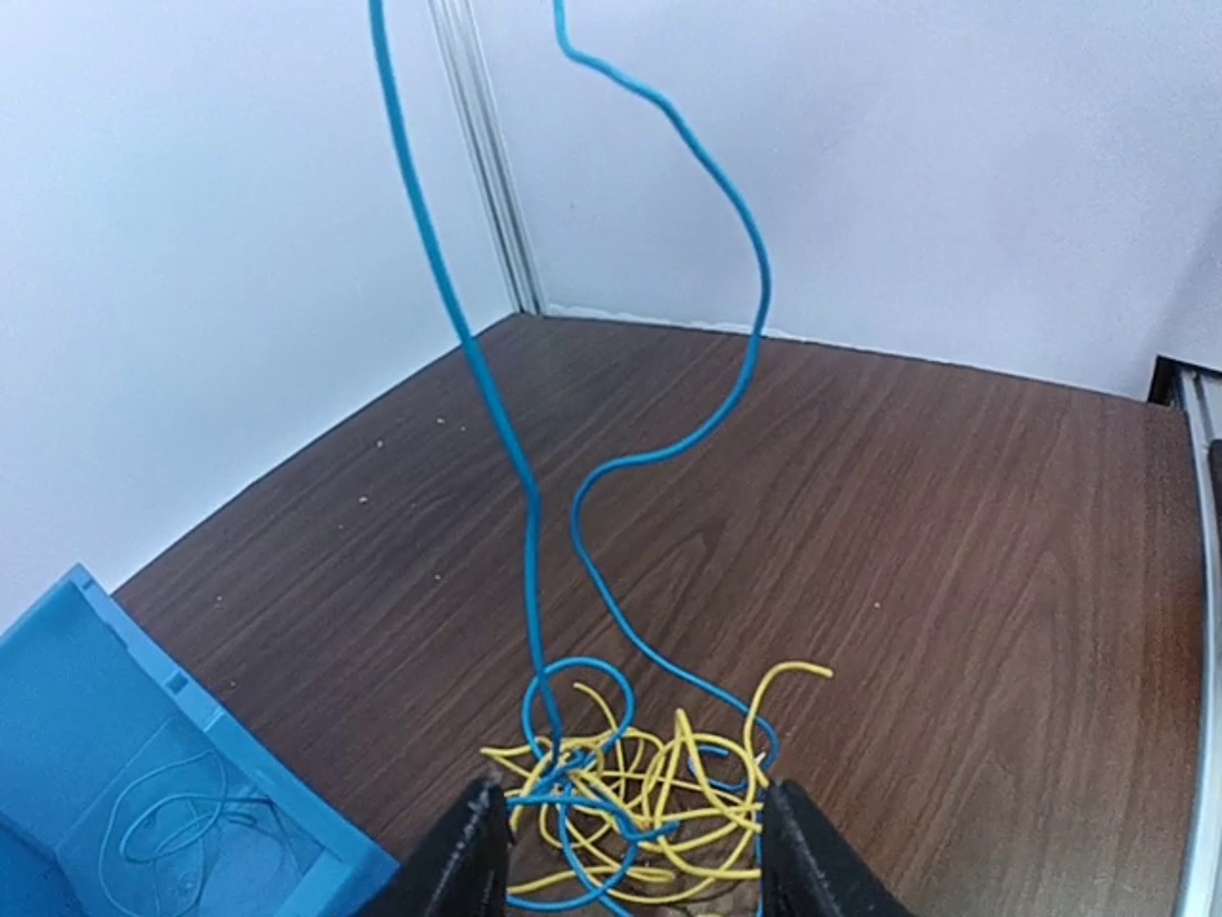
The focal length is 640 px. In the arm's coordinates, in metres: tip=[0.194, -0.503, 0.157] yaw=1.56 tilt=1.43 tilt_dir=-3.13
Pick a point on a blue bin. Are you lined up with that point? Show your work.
Blue bin: at (146, 807)
Spot straight below the gripper: below the image
Gap right in the image ≈ -0.297 m
Gap up in the image ≈ 0.064 m
Image right, in the arm's axes = (cos(yaw), sin(yaw)) = (cos(1.56), sin(1.56)) = (0.011, 1.000)
Image up, in the arm's axes = (-sin(yaw), cos(yaw)) = (-1.000, 0.011)
Move = gap right × image right + gap up × image up = -0.297 × (0.011, 1.000) + 0.064 × (-1.000, 0.011) = (-0.067, -0.296) m
New position = tip + move = (0.194, -0.503) + (-0.067, -0.296) = (0.127, -0.799) m
Length of the move = √((-0.067)² + (-0.296)²) = 0.303 m
Lined up (within 0.02 m)? 0.303 ≥ 0.02, so no
